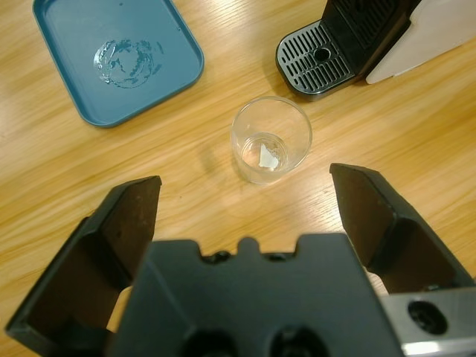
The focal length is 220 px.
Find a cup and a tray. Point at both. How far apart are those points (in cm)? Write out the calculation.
Cup: at (265, 160), depth ≈ 27.2 cm
Tray: at (124, 55), depth ≈ 28.6 cm
Difference across the image ≈ 22.9 cm
Depth difference = 28.6 - 27.2 = 1.4 cm
Distance = √(difference across the image² + depth difference²) = √(22.9² + 1.4²) = 22.9 cm
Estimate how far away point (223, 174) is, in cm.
27.3
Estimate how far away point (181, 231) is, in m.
0.27
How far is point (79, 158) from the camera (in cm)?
27.2
